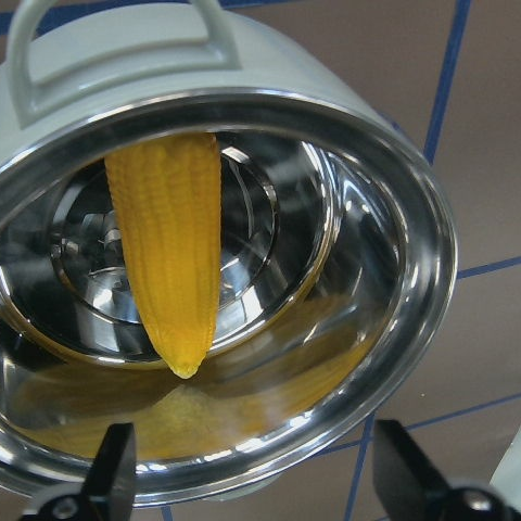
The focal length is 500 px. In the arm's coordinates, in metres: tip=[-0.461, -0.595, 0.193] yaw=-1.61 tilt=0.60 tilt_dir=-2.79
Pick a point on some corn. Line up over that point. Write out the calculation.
Corn: pixel (164, 179)
Where the gripper would land: (184, 260)
Gap right in the image ≈ -0.008 m
Gap up in the image ≈ 0.045 m
Image right, in the arm's axes = (cos(yaw), sin(yaw)) = (cos(-1.61), sin(-1.61)) = (-0.039, -0.999)
Image up, in the arm's axes = (-sin(yaw), cos(yaw)) = (0.999, -0.039)
Move = gap right * image right + gap up * image up = -0.008 * (-0.039, -0.999) + 0.045 * (0.999, -0.039) = (0.045, 0.006) m
Target = tip + move = (-0.461, -0.595) + (0.045, 0.006) = (-0.416, -0.589) m
Distance to move = sqrt(0.045^2 + 0.006^2) = 0.045 m
Lined up before the move (within 0.02 m)? 0.045 >= 0.02, so no
